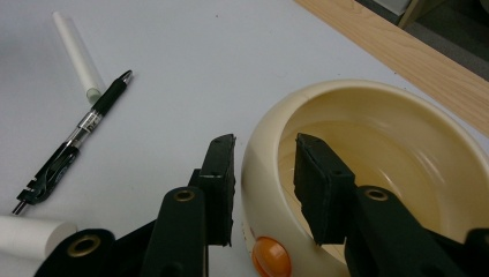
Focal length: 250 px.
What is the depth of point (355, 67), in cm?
25.6
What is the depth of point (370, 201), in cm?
6.5
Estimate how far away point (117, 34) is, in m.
0.282
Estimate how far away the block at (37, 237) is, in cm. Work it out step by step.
Real size ≈ 2.4 cm
Opposite edges: (35, 258), (39, 218)
Size in the image = √((39 - 35)² + (258 - 218)²) = 40 px
Depth = focal length · real size / size in the image = 250 · 2.4 / 40 = 15.0 cm
